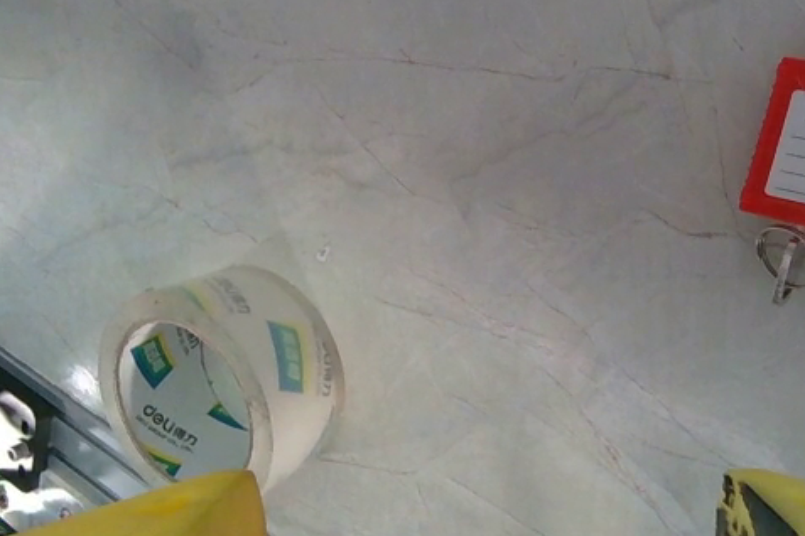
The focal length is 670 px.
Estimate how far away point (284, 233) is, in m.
0.297
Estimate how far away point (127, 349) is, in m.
0.291
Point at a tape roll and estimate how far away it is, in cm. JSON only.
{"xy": [255, 391], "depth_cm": 25.8}
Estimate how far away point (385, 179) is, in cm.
26.9
